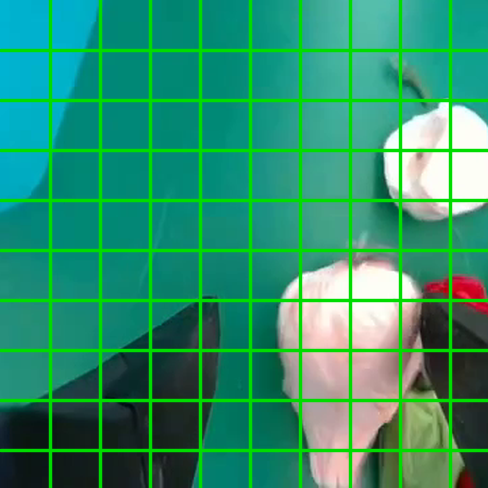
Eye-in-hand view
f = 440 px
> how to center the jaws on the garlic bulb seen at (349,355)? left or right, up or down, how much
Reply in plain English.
Aiming the tool tip at the garlic bulb seen at (349,355) without moving forward requires 0.7 cm to the right and 0.0 cm down.
